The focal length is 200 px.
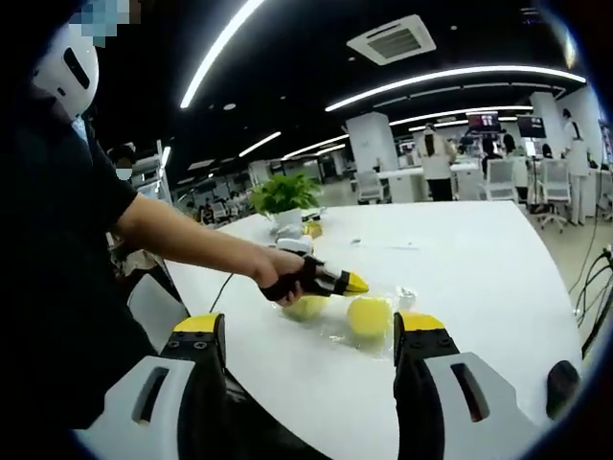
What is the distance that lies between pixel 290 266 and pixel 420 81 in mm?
4974

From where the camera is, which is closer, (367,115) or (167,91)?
(167,91)

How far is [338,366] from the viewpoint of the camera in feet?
0.854

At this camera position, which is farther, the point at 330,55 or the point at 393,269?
the point at 330,55

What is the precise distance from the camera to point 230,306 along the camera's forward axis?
1.673ft

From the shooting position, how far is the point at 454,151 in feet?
6.957

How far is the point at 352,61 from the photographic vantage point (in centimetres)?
248.6

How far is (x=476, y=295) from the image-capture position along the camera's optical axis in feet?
0.929

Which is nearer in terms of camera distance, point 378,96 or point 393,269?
point 393,269

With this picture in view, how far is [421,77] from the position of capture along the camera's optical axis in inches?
99.40

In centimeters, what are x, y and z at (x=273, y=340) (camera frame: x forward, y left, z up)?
(35.1, 6.9, -22.3)

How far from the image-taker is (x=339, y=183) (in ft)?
17.891

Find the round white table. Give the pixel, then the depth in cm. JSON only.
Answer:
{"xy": [479, 278], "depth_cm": 32.3}

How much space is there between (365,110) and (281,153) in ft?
8.760

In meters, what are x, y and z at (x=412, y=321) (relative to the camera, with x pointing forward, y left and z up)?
(0.089, -0.055, -0.050)

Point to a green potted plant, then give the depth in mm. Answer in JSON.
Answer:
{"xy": [283, 195], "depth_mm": 979}

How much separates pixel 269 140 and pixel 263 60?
10.223 feet

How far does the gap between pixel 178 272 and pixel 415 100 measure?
589.2 centimetres

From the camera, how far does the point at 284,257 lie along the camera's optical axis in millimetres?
330

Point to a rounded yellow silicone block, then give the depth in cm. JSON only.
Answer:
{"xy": [369, 314], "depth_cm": 30.8}
